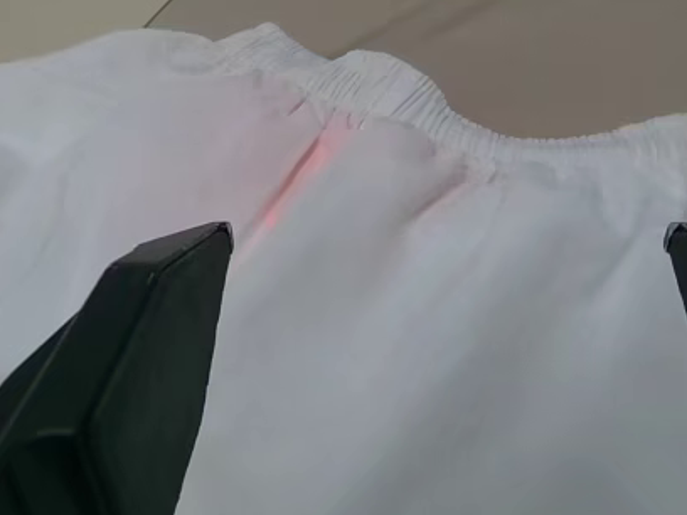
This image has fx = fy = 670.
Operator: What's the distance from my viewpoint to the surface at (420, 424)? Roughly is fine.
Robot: roughly 18 centimeters
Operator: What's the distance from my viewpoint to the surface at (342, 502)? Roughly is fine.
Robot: roughly 17 centimeters
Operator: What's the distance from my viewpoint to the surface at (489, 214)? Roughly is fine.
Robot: roughly 22 centimeters
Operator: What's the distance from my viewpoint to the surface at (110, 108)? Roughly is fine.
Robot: roughly 28 centimeters
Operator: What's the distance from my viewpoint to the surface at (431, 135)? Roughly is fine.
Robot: roughly 25 centimeters
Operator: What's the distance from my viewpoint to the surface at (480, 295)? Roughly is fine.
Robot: roughly 20 centimeters
